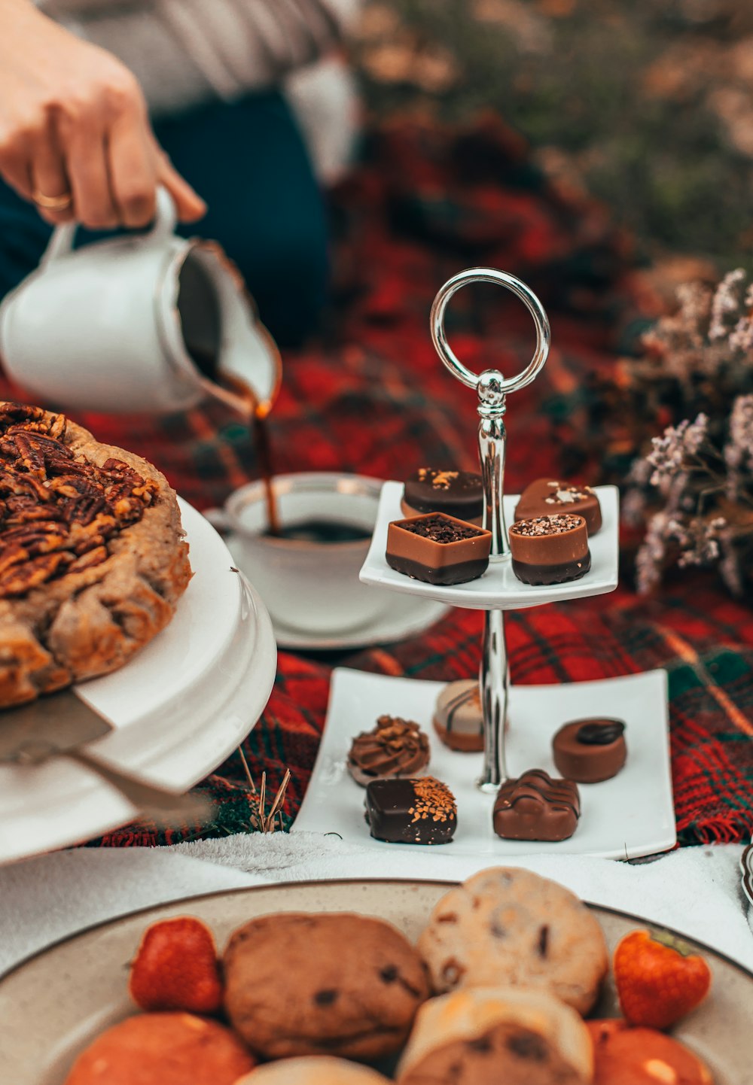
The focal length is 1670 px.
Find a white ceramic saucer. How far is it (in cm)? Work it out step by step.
Location: (364, 635)
Edge pixels: (272, 618), (438, 620)
Apparent size = √((438 − 272)² + (620 − 618)²) = 166 px
Real size ≈ 8.4 cm
Depth = focal length × real size ÷ apparent size = 1670 × 8.4 ÷ 166 = 84.5 cm
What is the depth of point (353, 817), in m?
0.689
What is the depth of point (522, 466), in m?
1.048
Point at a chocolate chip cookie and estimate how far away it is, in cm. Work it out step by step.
Location: (321, 984)
Edge pixels: (226, 980), (426, 991)
Apparent size = √((426 − 226)² + (991 − 980)²) = 200 px
Real size ≈ 6.3 cm
Depth = focal length × real size ÷ apparent size = 1670 × 6.3 ÷ 200 = 52.6 cm
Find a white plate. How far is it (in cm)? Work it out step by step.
Location: (528, 743)
Edge pixels: (319, 756), (669, 773)
Apparent size = √((669 − 319)² + (773 − 756)²) = 350 px
Real size ≈ 15.2 cm
Depth = focal length × real size ÷ apparent size = 1670 × 15.2 ÷ 350 = 72.5 cm
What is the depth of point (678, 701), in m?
0.772
